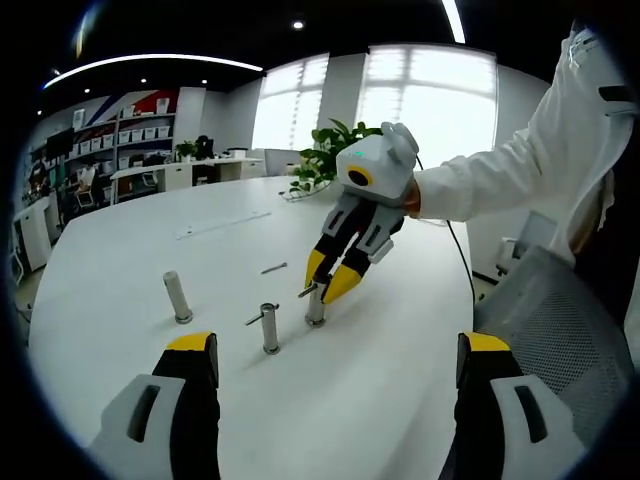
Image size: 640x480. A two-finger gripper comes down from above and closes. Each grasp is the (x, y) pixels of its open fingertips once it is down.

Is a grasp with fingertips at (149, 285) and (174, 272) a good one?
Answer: No

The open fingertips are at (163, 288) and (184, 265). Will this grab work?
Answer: No

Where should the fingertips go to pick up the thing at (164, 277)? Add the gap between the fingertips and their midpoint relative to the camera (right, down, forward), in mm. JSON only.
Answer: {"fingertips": [[161, 301], [191, 291]], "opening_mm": 42, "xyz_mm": [-186, 63, 194]}

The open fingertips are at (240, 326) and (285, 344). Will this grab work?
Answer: Yes

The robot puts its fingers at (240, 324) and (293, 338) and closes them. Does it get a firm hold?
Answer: Yes

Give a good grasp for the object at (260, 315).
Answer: [[255, 313], [284, 346]]

